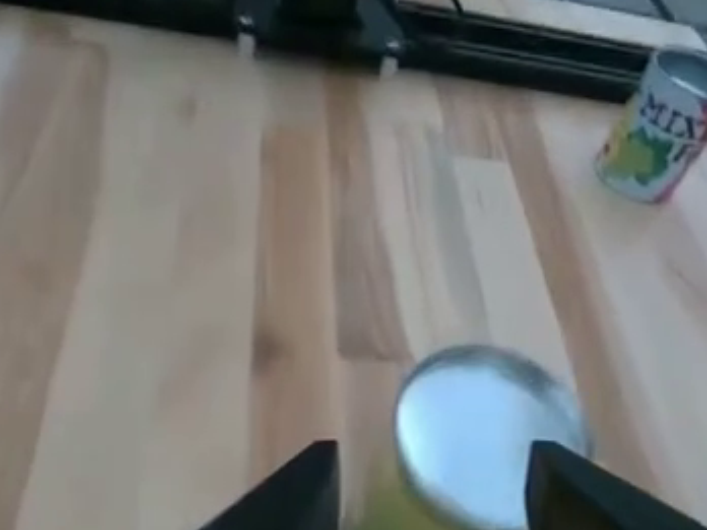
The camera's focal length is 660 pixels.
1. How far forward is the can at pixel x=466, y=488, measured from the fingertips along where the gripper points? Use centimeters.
8.2 cm.
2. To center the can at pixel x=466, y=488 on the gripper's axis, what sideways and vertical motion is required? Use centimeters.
Right 1.8 cm and down 5.3 cm.
